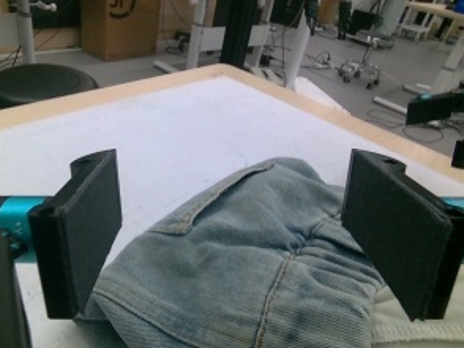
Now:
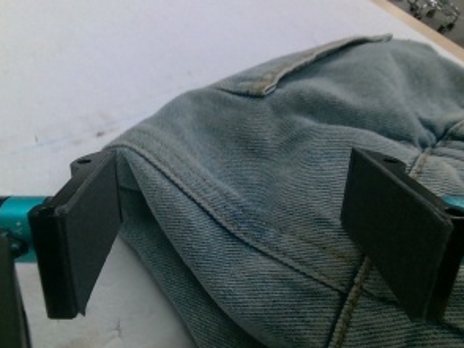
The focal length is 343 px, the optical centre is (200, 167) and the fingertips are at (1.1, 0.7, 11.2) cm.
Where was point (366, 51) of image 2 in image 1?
[253, 183]
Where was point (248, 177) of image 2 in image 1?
[183, 293]
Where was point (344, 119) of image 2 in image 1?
[240, 240]
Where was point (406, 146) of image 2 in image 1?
[279, 253]
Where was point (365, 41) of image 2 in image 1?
[254, 173]
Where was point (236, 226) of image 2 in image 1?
[177, 331]
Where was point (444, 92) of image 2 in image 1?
[309, 202]
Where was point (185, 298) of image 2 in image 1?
out of view
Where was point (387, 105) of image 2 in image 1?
[264, 226]
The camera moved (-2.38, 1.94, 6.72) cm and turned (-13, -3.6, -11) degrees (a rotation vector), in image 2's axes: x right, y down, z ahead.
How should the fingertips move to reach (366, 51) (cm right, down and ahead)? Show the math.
Match in image 1: (253, 183)
Lens distortion: small
Corrected for the turn = (253, 183) rotated by (13, 3.6, 11) degrees = (279, 117)
Parallax in x = 279 - 366 = -87 px
Pixels from centre = 279 - 200 = 79 px
Depth = (focal length * move right - pixels from centre * move ahead) / parallax = (343 * (-2.38) - 79 * 6.72) / (-87) = (-816.34 - 530.88) / (-87) = -1347.22 / (-87) = 15.5 cm
Right of the camera = (x - centre x) * depth / focal length = (366 - 200) * 15.5 / 343 = 7.5 cm
Down from the camera = (y - centre y) * depth / focal length = (51 - 167) * 15.5 / 343 = -5.2 cm
From the fingertips = (right, down, depth) - fingertips = (7.5, -5.2, 15.5) - (1.1, 0.7, 11.2) = (6.4, -5.9, 4.3) cm
Would closing now pinch that exact spot? no
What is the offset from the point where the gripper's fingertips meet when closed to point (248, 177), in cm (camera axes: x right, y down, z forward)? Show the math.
Match in image 1: (183, 293)
Lens distortion: small
Corrected for the turn = (183, 293) rotated by (13, 3.6, 11) degrees = (190, 207)
Parallax in x = 190 - 248 = -58 px
Pixels from centre = 190 - 200 = -10 px
Depth = (focal length * move right - pixels from centre * move ahead) / parallax = (343 * (-2.38) - (-10) * 6.72) / (-58) = (-816.34 - (-67.2)) / (-58) = -749.14 / (-58) = 12.9 cm
Right of the camera = (x - centre x) * depth / focal length = (248 - 200) * 12.9 / 343 = 1.8 cm
Down from the camera = (y - centre y) * depth / focal length = (177 - 167) * 12.9 / 343 = 0.4 cm
From the fingertips = (right, down, depth) - fingertips = (1.8, 0.4, 12.9) - (1.1, 0.7, 11.2) = (0.7, -0.3, 1.7) cm
Would closing now pinch that exact spot? no
